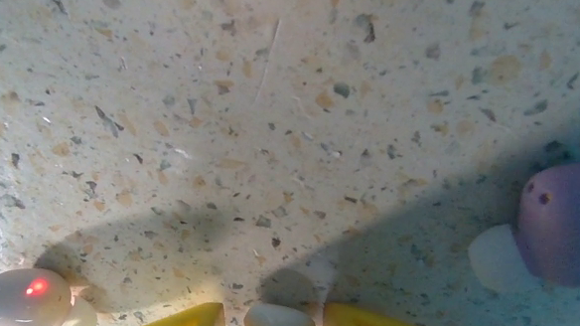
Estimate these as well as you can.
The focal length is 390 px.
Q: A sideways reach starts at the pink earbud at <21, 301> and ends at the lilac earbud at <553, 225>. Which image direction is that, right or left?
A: Right.
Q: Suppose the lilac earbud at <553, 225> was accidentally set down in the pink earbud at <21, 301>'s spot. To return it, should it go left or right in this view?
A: Right.
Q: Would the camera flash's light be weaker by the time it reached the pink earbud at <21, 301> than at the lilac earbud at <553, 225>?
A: Yes.
